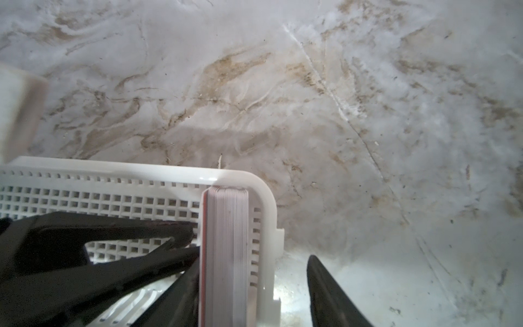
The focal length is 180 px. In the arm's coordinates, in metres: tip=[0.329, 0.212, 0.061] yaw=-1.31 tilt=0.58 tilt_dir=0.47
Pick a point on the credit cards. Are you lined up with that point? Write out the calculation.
Credit cards: at (226, 248)
Going straight down, the gripper lands at: (255, 267)
Offset right in the image: about -0.010 m
Offset up in the image: about 0.014 m
Image right, in the arm's axes = (cos(yaw), sin(yaw)) = (cos(-1.31), sin(-1.31)) = (0.258, -0.966)
Image up, in the arm's axes = (-sin(yaw), cos(yaw)) = (0.966, 0.258)
Move = offset right * image right + offset up * image up = -0.010 * (0.258, -0.966) + 0.014 * (0.966, 0.258) = (0.011, 0.013) m
Target = tip + move = (0.329, 0.212) + (0.011, 0.013) = (0.340, 0.225) m
Distance to move = sqrt(0.011^2 + 0.013^2) = 0.017 m
Lined up (within 0.02 m)? 0.017 < 0.02, so yes
